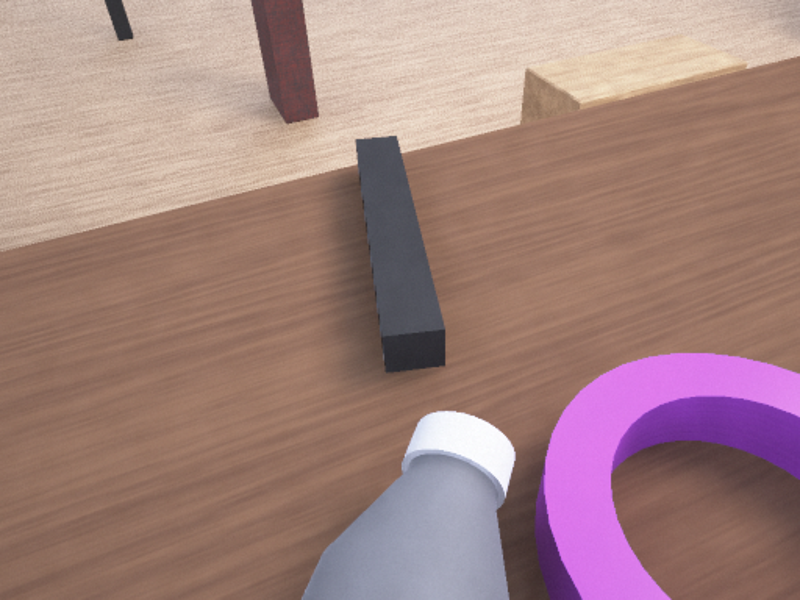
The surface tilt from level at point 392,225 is 0°.
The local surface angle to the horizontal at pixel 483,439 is 26°.
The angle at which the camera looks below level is 42°.
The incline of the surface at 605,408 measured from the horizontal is 0°.
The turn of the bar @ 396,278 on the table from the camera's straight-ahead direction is 5°.
